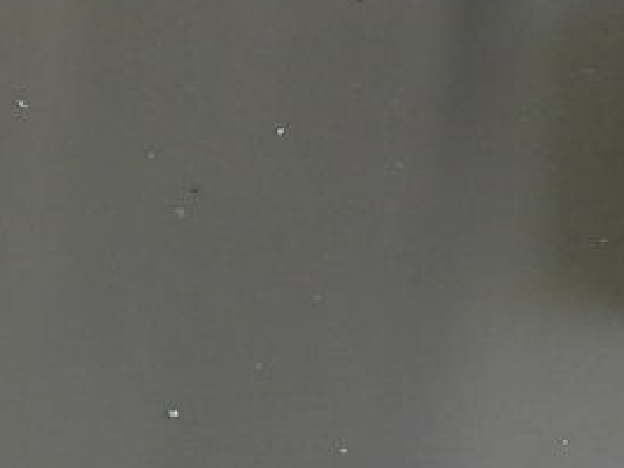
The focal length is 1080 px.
Taking depth into account, what's the distance between the surface at 150,355 and the surface at 443,82? Close to 12.8 centimeters.
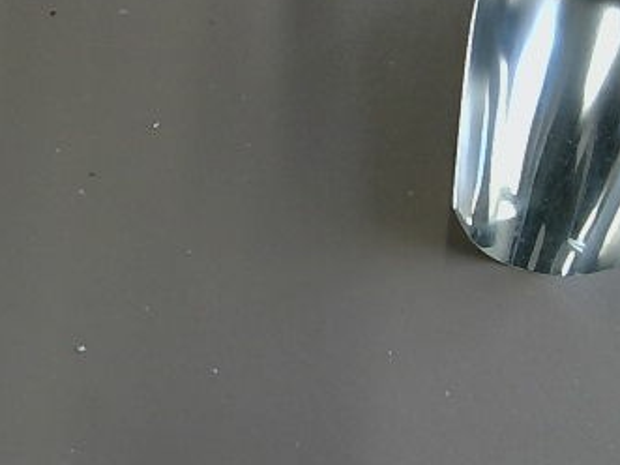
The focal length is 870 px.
Taking depth into account, what's the distance between the surface at 266,443 and the metal scoop @ 604,70? Close to 19.2 centimeters.
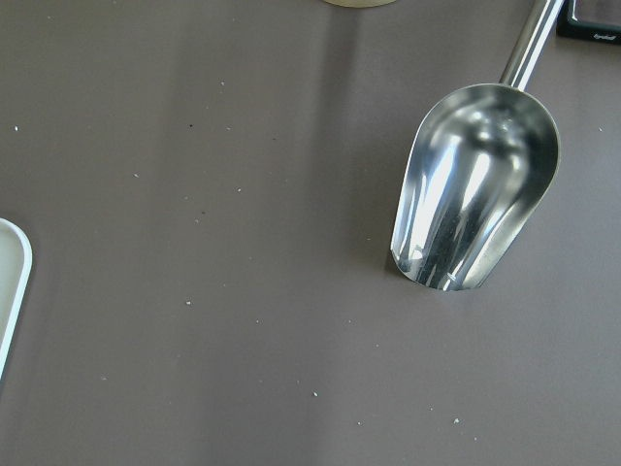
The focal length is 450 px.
Taking depth into account, what's the distance between the surface at 28,373 and the metal scoop @ 475,189? Close to 36.4 centimeters.
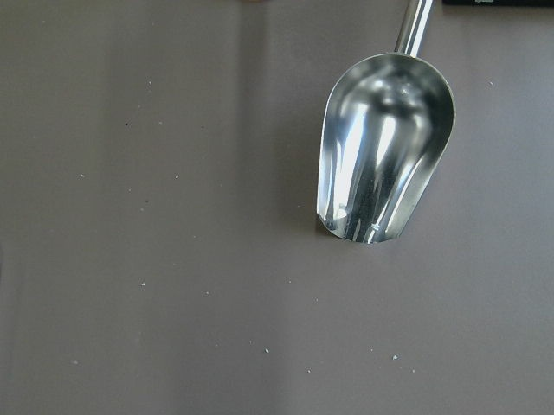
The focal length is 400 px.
Taking depth into account, what's the distance between the metal scoop @ 384,156 and the surface at 325,325? Close to 14.5 centimeters.
